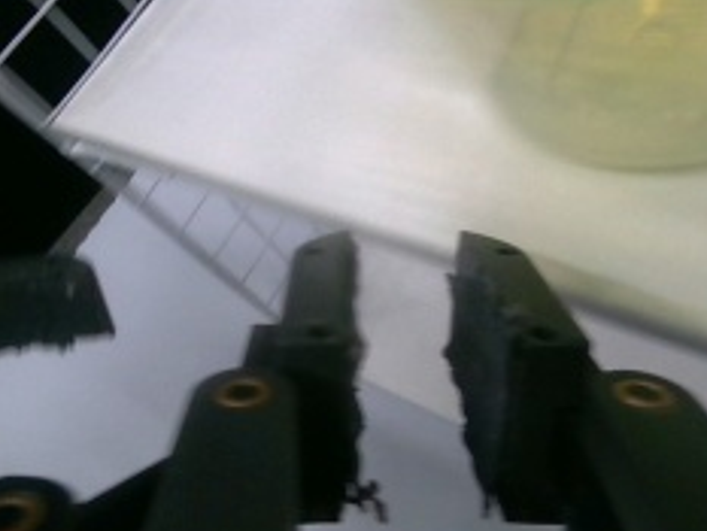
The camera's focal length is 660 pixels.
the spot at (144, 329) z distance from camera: 43.8 centimeters
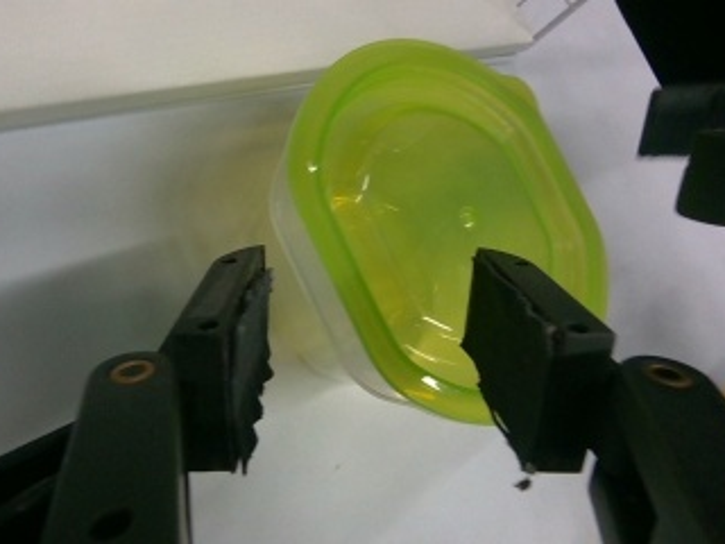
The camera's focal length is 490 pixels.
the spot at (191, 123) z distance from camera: 16.0 centimeters
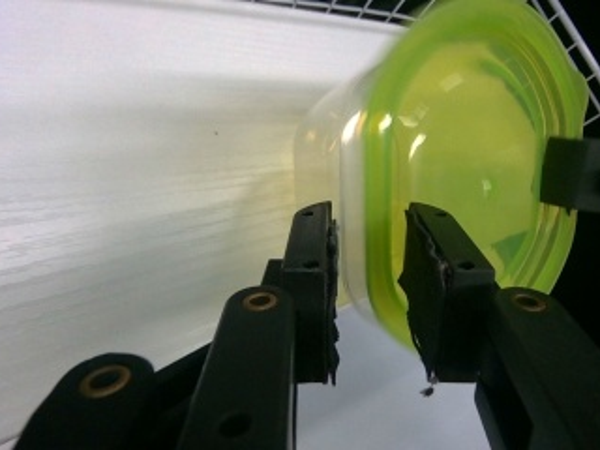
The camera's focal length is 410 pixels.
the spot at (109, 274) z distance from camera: 30.0 centimeters
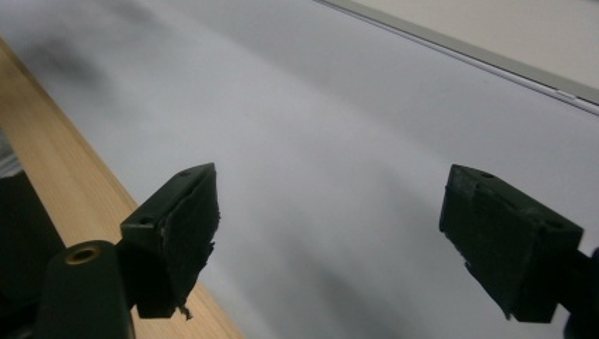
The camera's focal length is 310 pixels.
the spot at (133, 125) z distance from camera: 22.7 centimeters
